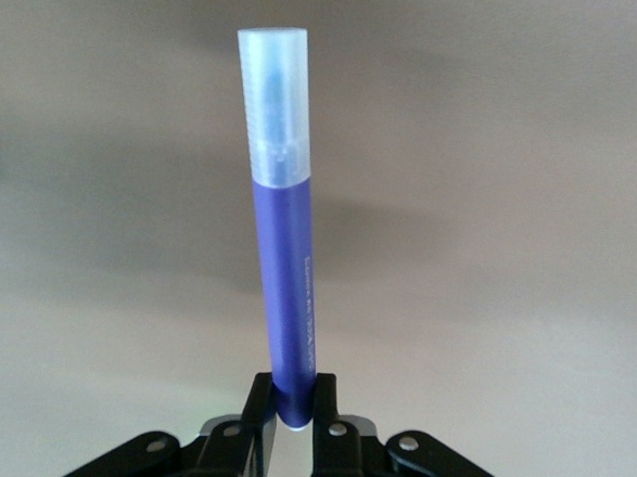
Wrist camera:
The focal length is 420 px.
- In terms of depth, which comes first from the camera: the dark purple pen or the spot at [470, 366]? Answer in a sentence.
- Of the two, the dark purple pen and the spot at [470, 366], the one nearest the camera is the dark purple pen.
- Please report the distance between the lens and the spot at [259, 357]. [centimeters] Use a full sentence.
- The camera's distance to the spot at [259, 357] comes out to 24.8 cm.
- Work out how far the spot at [576, 463] is from the camera's viewpoint. [centimeters] Answer in a sentence.
- The z-distance from the camera to the spot at [576, 463] is 34.3 cm.
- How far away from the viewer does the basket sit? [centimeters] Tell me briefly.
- I can't tell, because I don't see any basket.
